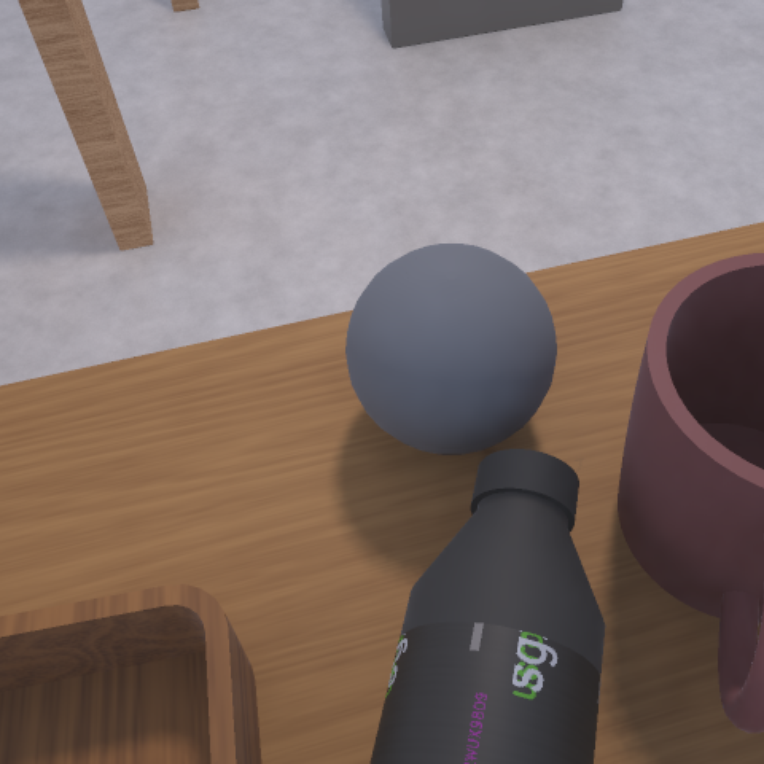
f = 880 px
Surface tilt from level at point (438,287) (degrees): 9 deg
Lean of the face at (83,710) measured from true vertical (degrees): 90 deg
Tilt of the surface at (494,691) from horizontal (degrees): 2 deg
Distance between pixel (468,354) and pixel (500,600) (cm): 7 cm
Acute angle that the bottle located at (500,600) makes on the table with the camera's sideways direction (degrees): 76 deg
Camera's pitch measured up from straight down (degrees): 38 deg
